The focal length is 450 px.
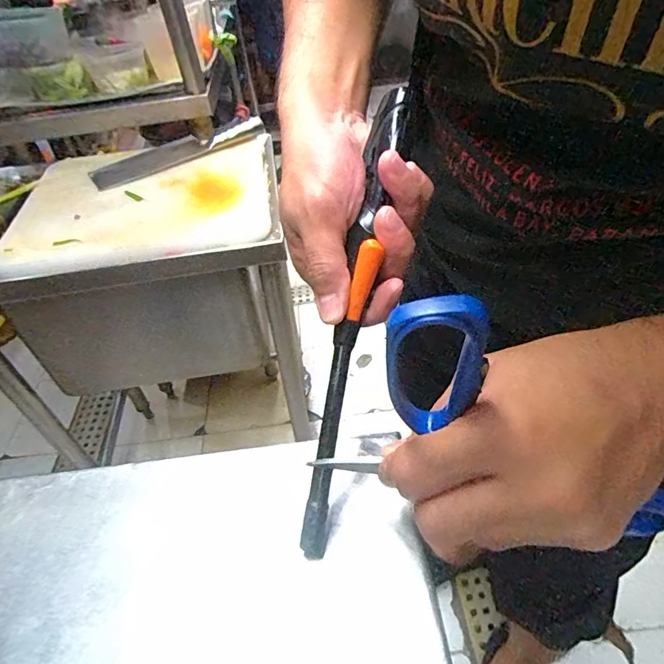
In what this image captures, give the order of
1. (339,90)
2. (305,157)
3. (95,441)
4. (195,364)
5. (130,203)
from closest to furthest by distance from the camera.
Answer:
(305,157)
(339,90)
(130,203)
(195,364)
(95,441)

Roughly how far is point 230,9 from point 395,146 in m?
1.537

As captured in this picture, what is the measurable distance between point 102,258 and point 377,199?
52.3cm

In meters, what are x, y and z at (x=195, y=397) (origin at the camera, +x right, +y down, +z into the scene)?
(-0.430, 0.207, 1.437)

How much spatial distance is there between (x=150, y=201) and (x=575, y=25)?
2.226 ft

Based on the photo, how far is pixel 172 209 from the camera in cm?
70.5

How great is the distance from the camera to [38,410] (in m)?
0.825

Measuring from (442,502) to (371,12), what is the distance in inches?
12.12

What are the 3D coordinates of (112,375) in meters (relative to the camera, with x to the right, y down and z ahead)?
(-0.385, 0.075, 0.796)

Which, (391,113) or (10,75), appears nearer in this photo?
(391,113)

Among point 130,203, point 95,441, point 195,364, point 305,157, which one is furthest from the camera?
point 95,441

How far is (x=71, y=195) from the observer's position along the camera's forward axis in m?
0.761

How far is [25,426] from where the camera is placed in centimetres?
140.2

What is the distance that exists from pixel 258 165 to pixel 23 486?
0.694m

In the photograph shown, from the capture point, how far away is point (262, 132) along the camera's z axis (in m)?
0.860

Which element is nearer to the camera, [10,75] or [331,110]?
[331,110]

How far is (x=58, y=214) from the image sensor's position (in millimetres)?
714

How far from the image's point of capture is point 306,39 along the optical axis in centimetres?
28.7

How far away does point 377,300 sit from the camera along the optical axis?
25.5 centimetres

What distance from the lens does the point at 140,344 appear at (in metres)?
0.775

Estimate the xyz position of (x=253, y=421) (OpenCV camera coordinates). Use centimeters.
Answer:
(-23.3, 26.5, 134.8)

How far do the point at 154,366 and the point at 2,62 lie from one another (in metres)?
0.656

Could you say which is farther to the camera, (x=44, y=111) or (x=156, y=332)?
(x=44, y=111)
